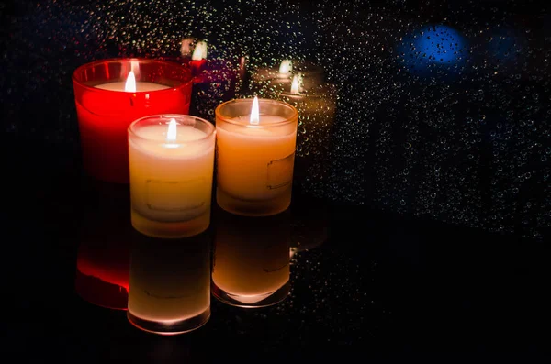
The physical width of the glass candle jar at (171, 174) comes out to 48 mm.
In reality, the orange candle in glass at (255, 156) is 47 mm wide.
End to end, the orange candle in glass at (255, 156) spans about 72 mm.
